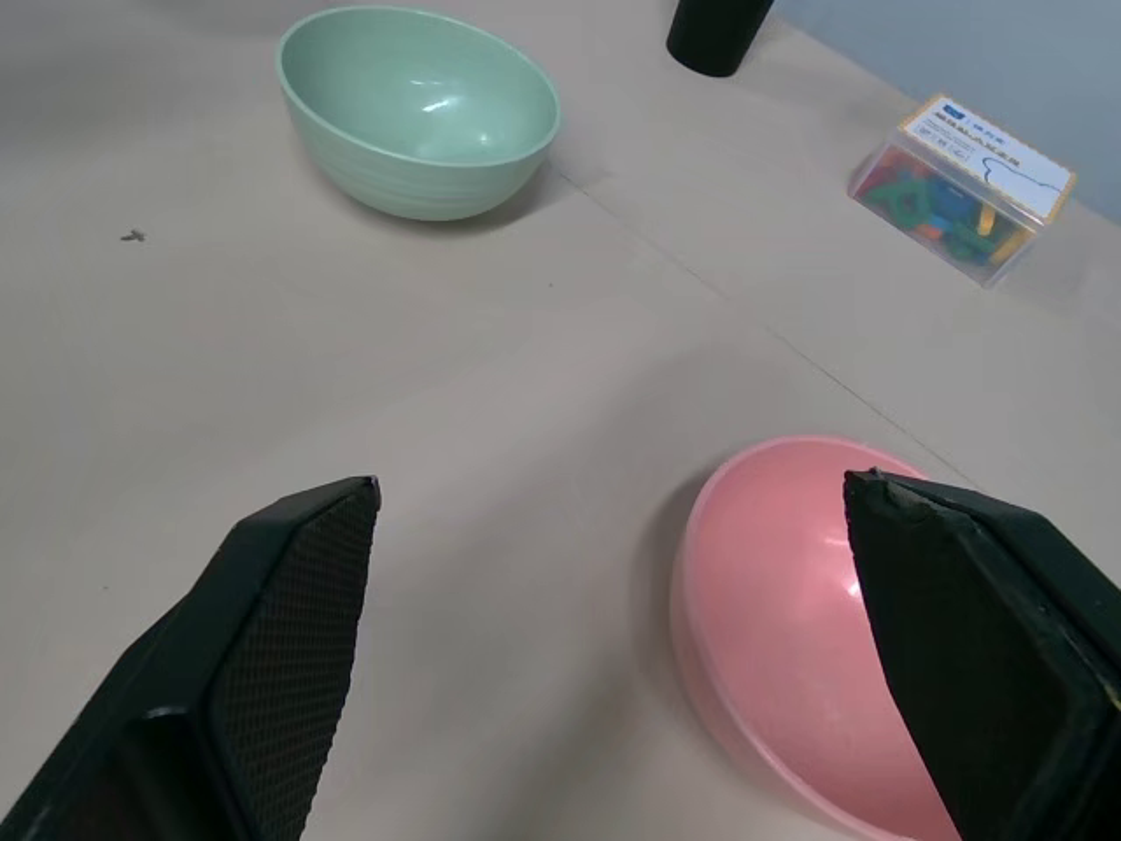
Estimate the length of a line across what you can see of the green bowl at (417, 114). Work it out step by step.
Real size ≈ 12.3 cm
Endpoints: (276, 60), (540, 161)
Size in the image = sqrt((540 - 276)^2 + (161 - 60)^2) = 283 px
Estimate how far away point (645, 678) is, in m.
0.239
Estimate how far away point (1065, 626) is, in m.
0.061
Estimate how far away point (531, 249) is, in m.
0.358
